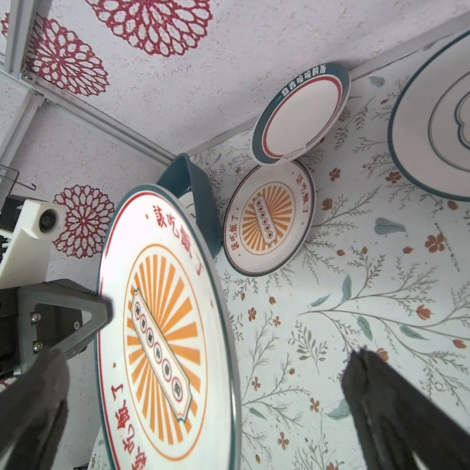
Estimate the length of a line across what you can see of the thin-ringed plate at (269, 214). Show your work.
Actual size ≈ 16.6 cm
Opposite edges: (254, 276), (281, 164)
Size in pixels = √((281 − 254)² + (276 − 164)²) = 115 px
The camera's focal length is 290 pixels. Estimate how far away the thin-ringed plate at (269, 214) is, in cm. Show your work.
Distance from the camera = focal length × actual size / size in pixels = 290 × 16.6 / 115 = 41.9 cm
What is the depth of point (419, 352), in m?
0.253
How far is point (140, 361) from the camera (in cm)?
19.5
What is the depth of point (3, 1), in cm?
50.5
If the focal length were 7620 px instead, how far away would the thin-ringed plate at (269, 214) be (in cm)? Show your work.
Distance from the camera = focal length × actual size / size in pixels = 7620 × 16.6 / 115 = 1099.9 cm
